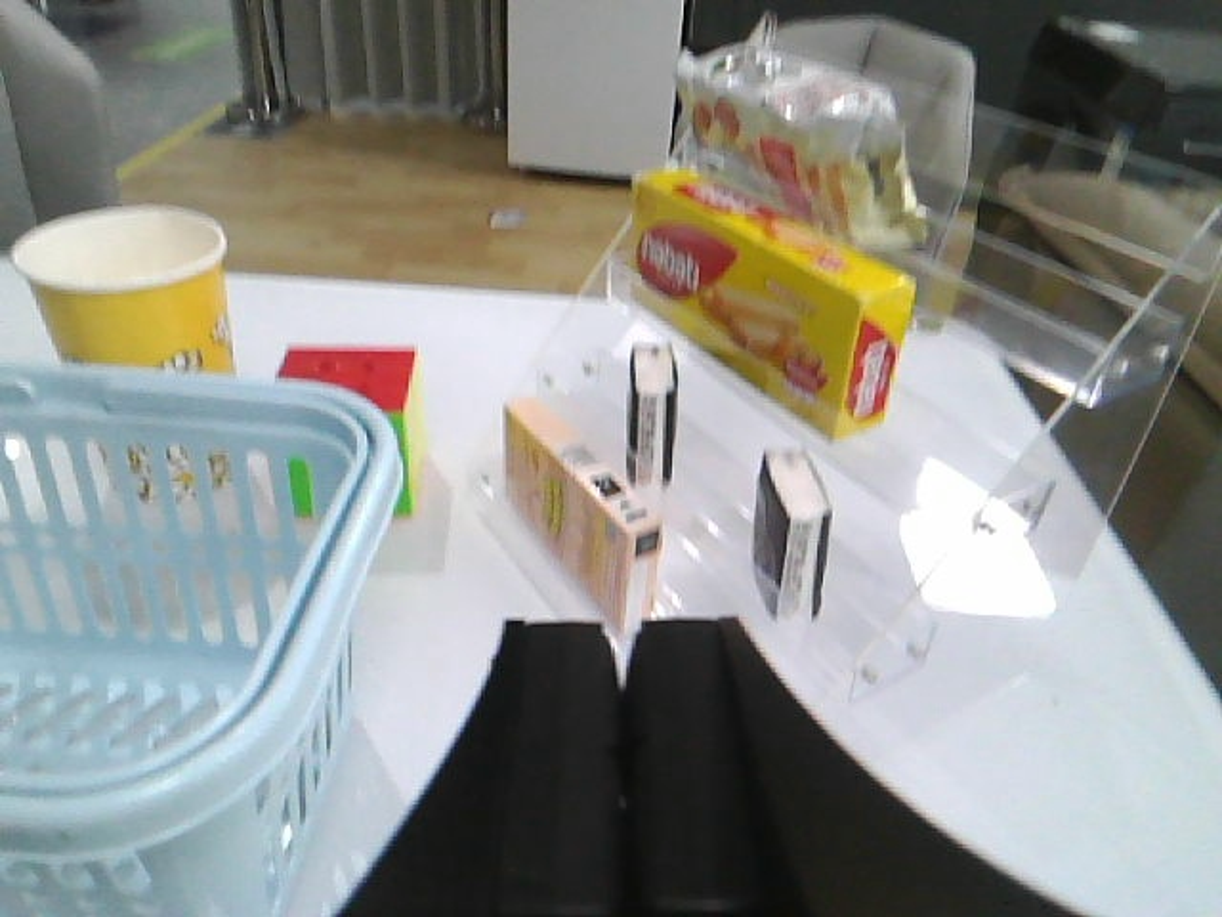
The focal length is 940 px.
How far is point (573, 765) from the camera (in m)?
0.086
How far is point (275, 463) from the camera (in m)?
0.447
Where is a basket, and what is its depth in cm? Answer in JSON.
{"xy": [174, 633], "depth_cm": 51.0}
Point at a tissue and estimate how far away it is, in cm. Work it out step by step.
Position in the image: (787, 537)
Opposite edges: (784, 618), (798, 448)
Size in pixels = √((798 - 784)² + (618 - 448)²) = 171 px
True size ≈ 8.6 cm
Distance from the camera = focal length · true size / size in pixels = 940 · 8.6 / 171 = 47.3 cm
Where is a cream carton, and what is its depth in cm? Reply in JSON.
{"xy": [577, 505], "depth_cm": 56.6}
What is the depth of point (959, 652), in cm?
58.3
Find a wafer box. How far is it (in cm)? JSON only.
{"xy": [774, 295], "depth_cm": 49.7}
